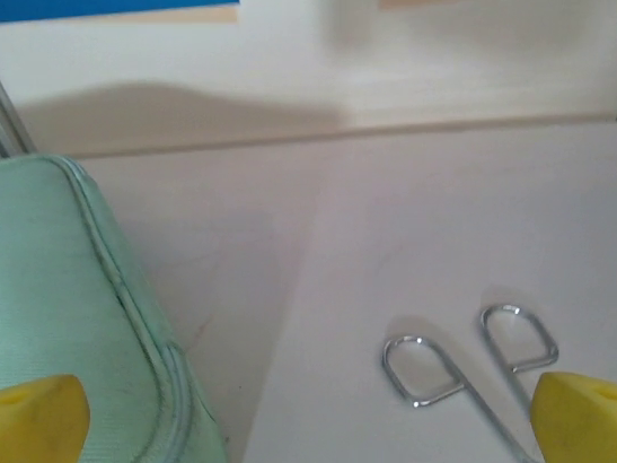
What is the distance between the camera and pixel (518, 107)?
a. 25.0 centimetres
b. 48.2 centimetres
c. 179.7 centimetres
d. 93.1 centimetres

b. 48.2 centimetres

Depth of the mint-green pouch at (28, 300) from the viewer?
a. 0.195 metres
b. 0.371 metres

a. 0.195 metres

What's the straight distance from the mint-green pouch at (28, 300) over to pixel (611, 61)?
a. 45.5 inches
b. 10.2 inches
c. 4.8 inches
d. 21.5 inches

d. 21.5 inches

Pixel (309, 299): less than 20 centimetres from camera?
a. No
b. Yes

a. No

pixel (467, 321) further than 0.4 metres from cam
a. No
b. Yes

a. No

